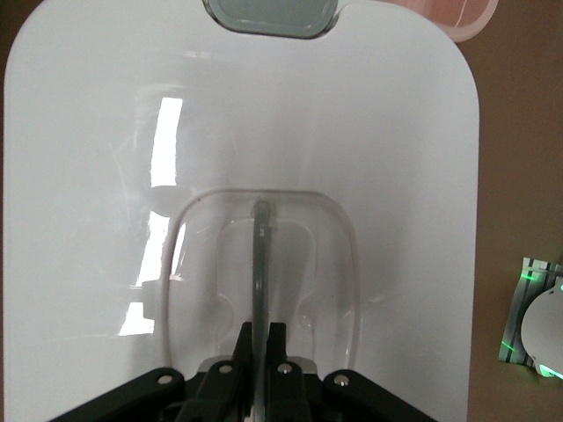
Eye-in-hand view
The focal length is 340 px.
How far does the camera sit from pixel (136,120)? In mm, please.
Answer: 169 mm or so.
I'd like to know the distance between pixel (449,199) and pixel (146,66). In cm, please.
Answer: It comes to 17.1 cm.
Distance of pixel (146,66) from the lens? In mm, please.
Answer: Roughly 165 mm.
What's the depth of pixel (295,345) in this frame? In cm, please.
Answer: 18.4 cm, roughly.
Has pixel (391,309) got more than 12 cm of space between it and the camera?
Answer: Yep
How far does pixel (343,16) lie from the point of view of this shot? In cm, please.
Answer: That's 17.4 cm.
